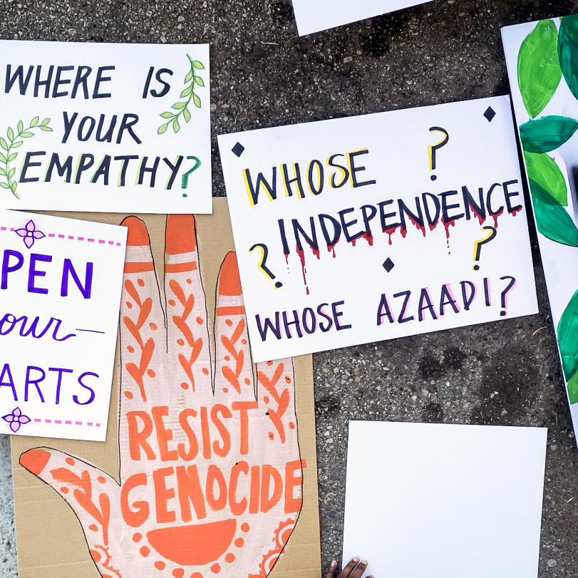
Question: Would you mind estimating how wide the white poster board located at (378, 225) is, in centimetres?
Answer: 50.9 centimetres.

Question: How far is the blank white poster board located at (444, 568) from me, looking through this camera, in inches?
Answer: 49.3 inches.

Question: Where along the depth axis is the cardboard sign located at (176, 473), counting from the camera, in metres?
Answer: 1.203 metres.

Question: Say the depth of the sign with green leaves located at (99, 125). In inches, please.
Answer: 45.5 inches.

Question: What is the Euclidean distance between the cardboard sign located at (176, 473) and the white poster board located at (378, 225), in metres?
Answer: 0.558 metres.

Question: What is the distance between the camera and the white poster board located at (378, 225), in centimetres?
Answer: 120.7 centimetres.

